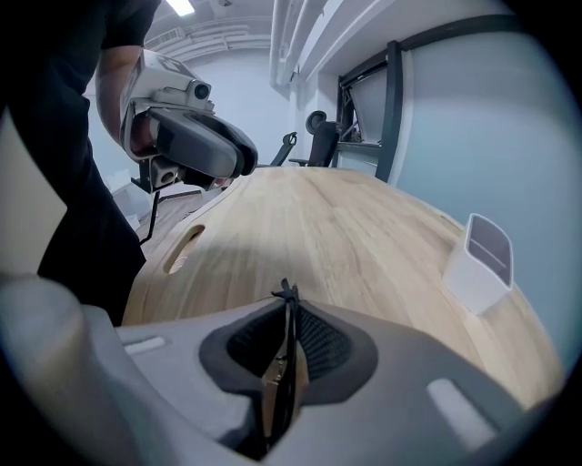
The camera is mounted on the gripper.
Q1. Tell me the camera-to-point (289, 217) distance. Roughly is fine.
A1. 271 mm.

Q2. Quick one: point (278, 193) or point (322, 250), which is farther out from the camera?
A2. Point (278, 193).

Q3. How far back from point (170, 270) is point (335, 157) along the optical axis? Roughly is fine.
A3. 1592 mm.

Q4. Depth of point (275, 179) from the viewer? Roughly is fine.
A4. 529 mm.

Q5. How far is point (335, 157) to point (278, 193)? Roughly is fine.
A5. 1774 mm.

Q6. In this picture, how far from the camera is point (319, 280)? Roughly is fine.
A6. 151 mm.

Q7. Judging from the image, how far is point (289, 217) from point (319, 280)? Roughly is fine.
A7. 151 mm.

